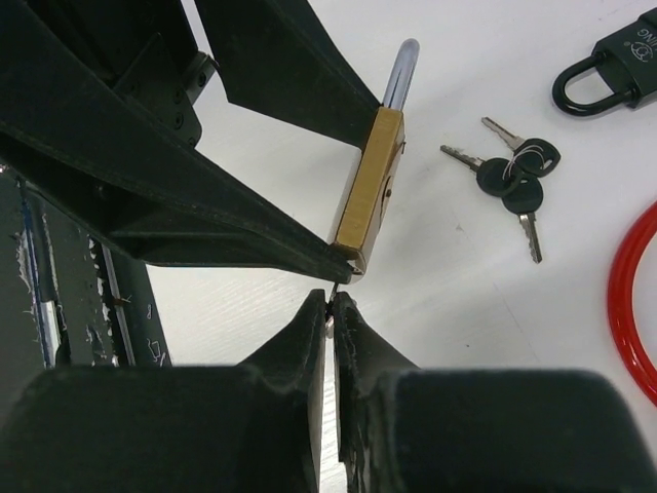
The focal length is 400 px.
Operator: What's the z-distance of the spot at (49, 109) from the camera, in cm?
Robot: 7.7 centimetres, roughly.
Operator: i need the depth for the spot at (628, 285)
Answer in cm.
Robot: It's about 24.1 centimetres away.
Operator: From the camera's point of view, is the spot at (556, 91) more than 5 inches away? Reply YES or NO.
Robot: YES
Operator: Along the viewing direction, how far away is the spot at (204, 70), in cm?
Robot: I'd say 16.2 centimetres.
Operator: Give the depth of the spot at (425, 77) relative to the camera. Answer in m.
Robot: Looks like 0.321 metres.
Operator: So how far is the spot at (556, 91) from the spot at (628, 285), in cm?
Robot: I'd say 14.1 centimetres.
